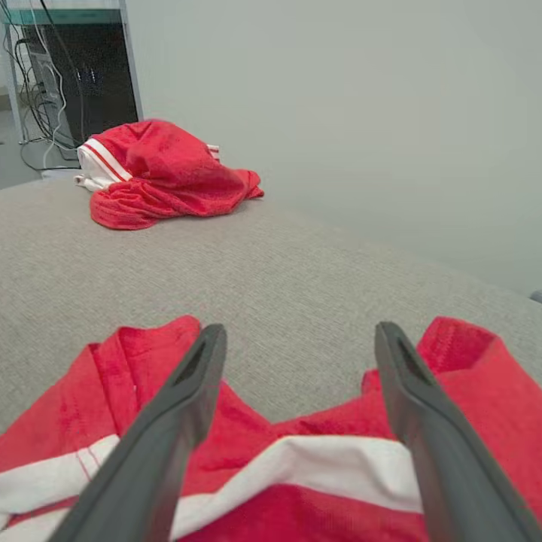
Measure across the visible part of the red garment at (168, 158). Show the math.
Real span ~ 9.0 cm
Opposite edges: (162, 121), (179, 215)
Span in pixels = sqrt((179 - 162)**2 + (215 - 121)**2) = 96 px
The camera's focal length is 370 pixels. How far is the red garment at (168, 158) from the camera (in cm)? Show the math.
Distance = focal length * real span / span in pixels = 370 * 9.0 / 96 = 34.7 cm
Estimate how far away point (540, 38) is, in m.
0.442
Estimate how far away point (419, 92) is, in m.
0.551
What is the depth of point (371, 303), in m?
0.289
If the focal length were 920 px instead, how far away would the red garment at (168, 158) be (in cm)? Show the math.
Distance = focal length * real span / span in pixels = 920 * 9.0 / 96 = 86.2 cm
